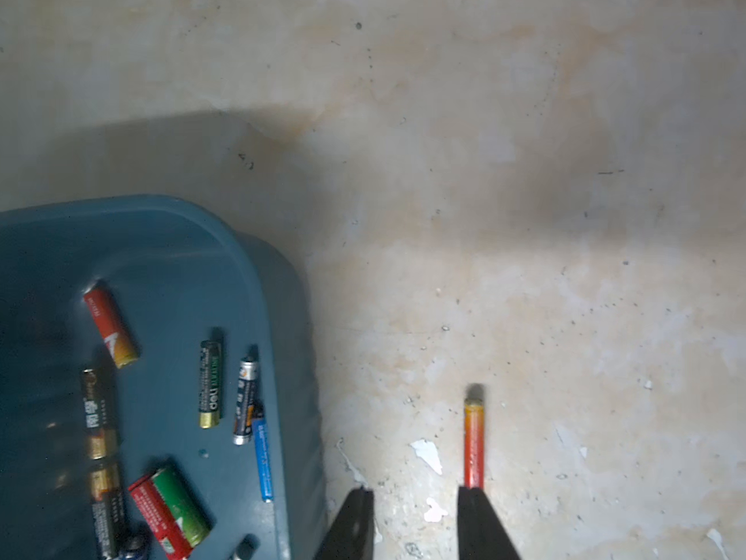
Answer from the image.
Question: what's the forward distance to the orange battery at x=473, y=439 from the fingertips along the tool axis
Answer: 78 mm

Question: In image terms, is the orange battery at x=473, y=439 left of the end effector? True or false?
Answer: false

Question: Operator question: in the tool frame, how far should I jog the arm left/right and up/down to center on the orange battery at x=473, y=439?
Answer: right by 37 mm, down by 57 mm

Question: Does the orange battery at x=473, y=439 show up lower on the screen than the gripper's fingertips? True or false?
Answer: false

